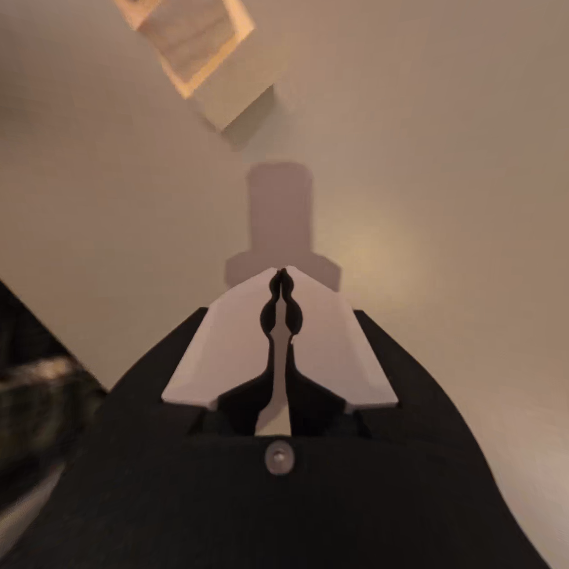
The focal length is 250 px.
Input: I'd like the distance from the camera to point x=4, y=343.
Output: It's 283 millimetres away.
Input: How long would a straight line from point x=289, y=148 to point x=418, y=547 be?
Output: It comes to 204 millimetres.
Input: What depth would a depth sensor at the camera report for point x=231, y=137?
Output: Its depth is about 187 millimetres.
Input: Which has the lower depth value, point x=418, y=547 or point x=422, y=50?
Output: It's point x=418, y=547.
Input: please estimate depth for point x=516, y=299
Output: Looks like 182 millimetres.
Input: What's the camera's distance to point x=289, y=148?
Output: 183 millimetres from the camera.
